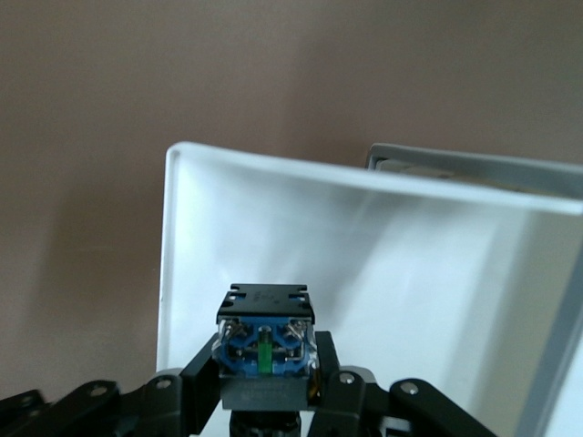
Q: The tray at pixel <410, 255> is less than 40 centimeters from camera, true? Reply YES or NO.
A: YES
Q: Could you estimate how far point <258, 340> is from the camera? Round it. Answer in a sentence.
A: It's 13 centimeters away.
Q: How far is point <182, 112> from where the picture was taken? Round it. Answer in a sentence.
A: Point <182, 112> sits about 37 centimeters away.
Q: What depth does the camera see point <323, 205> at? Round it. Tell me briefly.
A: 21 centimeters, roughly.
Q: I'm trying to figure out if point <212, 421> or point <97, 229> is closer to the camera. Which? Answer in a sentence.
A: It looks like point <212, 421> is nearer.
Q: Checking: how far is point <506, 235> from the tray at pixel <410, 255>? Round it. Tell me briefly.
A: Just about 7 centimeters.
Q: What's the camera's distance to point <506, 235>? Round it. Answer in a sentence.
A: It's roughly 24 centimeters from the lens.
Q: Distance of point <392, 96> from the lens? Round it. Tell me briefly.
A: 39 centimeters from the camera.
